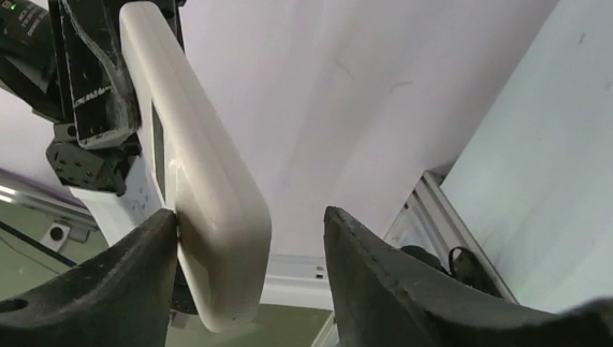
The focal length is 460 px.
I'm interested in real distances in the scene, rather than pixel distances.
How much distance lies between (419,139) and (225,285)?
727 mm

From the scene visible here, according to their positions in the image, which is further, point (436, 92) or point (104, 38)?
point (436, 92)

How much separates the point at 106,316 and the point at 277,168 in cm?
74.7

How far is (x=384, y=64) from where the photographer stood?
0.744 m

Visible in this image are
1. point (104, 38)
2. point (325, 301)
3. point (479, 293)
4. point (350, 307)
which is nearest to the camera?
point (479, 293)

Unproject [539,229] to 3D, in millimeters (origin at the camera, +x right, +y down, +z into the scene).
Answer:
(262, 63, 558)

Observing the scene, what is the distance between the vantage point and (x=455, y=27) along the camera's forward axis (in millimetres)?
726

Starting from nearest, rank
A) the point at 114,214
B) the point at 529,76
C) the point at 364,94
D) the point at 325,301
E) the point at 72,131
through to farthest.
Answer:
the point at 72,131, the point at 114,214, the point at 325,301, the point at 529,76, the point at 364,94

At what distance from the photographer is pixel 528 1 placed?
715 millimetres

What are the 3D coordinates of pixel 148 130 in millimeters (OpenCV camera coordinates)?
(-58, -16, 165)

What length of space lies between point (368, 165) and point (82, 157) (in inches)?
22.01

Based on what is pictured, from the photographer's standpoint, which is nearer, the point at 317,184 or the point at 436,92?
the point at 436,92

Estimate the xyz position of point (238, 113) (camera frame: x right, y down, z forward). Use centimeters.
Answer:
(-11.4, -10.1, 76.3)

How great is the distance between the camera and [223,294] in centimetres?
12.3

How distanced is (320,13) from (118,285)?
0.673 m

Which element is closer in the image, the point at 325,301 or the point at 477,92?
the point at 325,301

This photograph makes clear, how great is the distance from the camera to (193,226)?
124 mm

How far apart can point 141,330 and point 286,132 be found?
27.53 inches

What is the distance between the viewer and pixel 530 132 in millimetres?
624

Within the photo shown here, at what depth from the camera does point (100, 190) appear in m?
0.384

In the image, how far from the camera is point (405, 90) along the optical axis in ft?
2.520

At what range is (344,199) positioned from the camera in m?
0.858

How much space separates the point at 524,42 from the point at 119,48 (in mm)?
699
